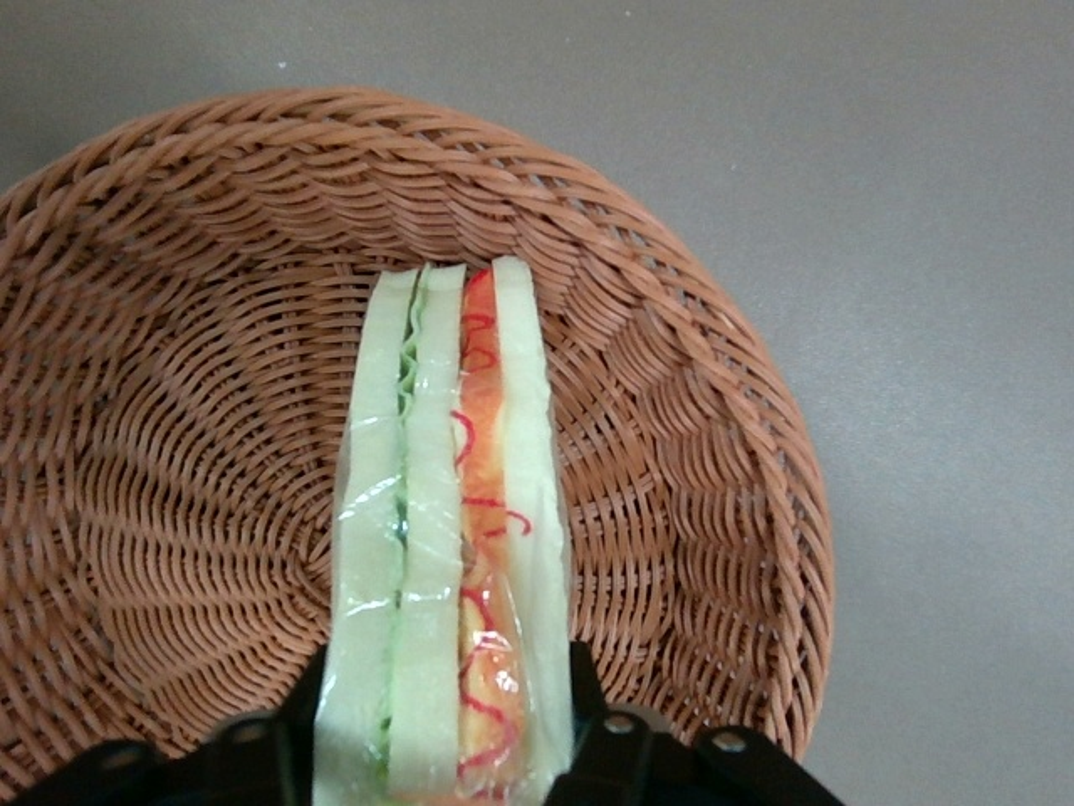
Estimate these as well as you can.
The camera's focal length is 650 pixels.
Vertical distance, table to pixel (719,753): 13.8 centimeters.
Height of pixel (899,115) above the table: 0.0 centimeters.
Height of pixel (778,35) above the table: 0.0 centimeters.
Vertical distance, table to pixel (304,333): 1.6 centimeters.
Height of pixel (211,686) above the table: 1.5 centimeters.
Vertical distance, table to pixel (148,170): 5.5 centimeters.
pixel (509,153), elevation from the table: 5.6 centimeters.
